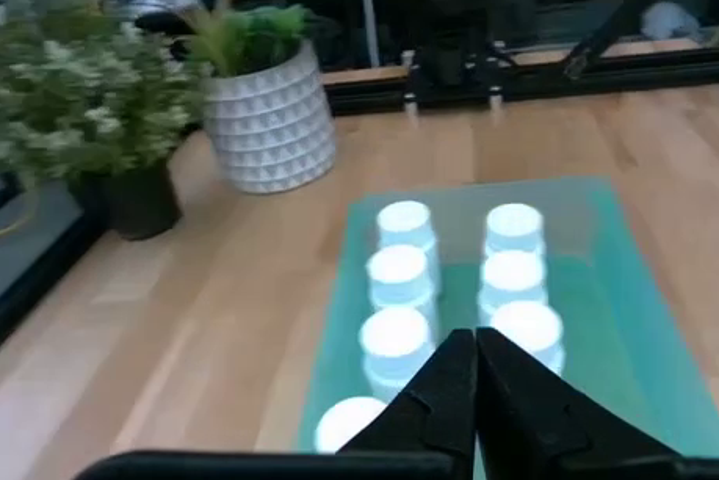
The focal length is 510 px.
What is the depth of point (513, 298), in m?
0.29
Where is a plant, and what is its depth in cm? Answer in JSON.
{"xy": [77, 90], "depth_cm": 37.6}
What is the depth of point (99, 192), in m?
0.46
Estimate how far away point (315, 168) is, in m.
0.55
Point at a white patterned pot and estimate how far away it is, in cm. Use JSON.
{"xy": [270, 126], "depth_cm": 49.8}
